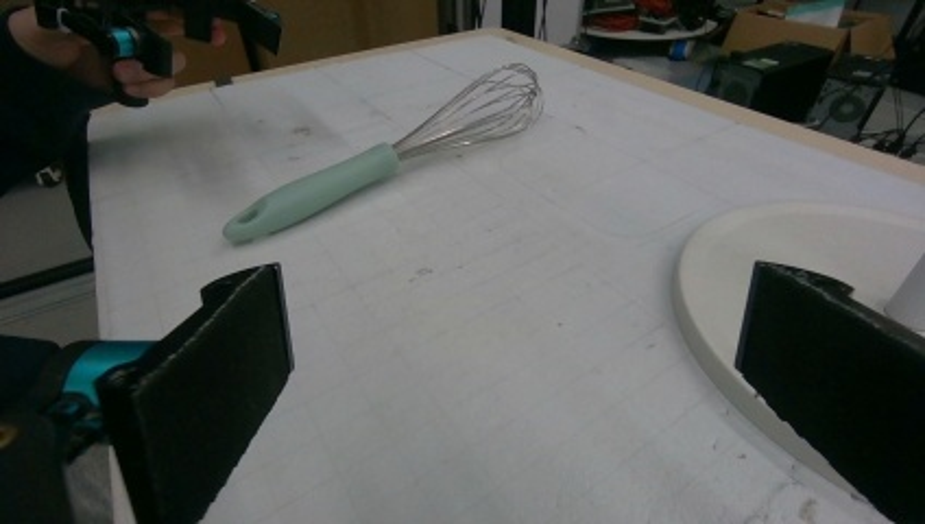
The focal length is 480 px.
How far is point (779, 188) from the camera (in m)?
0.338
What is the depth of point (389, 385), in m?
0.214
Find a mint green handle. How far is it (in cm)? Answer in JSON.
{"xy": [310, 193], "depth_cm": 31.1}
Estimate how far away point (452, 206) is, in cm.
33.0
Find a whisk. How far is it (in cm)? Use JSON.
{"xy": [496, 108], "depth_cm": 46.5}
